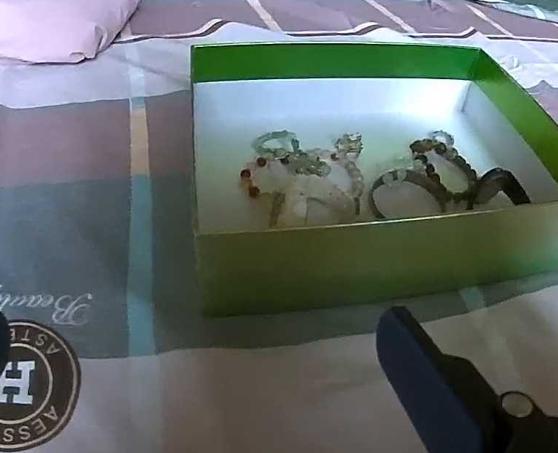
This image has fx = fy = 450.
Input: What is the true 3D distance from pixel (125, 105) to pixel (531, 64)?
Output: approximately 547 mm
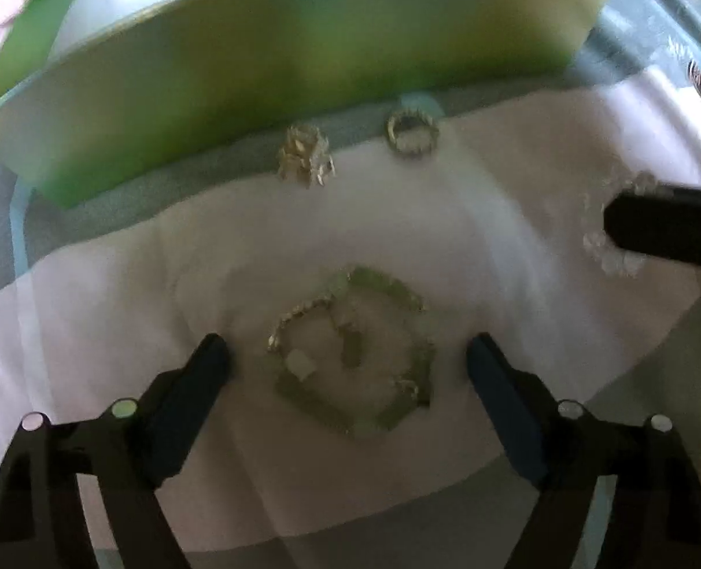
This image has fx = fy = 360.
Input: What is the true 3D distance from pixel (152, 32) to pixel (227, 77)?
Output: approximately 32 mm
